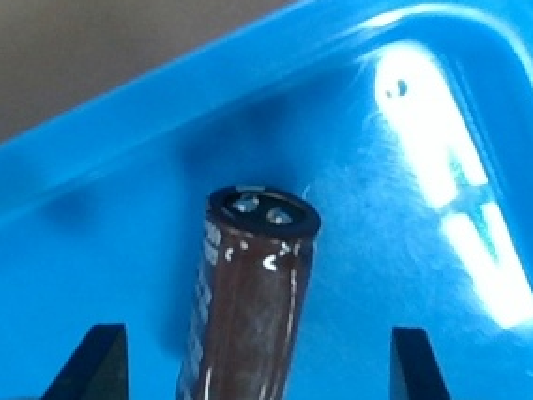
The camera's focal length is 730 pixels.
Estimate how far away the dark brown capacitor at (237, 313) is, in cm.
17.7
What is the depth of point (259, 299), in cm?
17.1
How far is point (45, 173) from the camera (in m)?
0.160
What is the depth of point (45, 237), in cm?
19.6
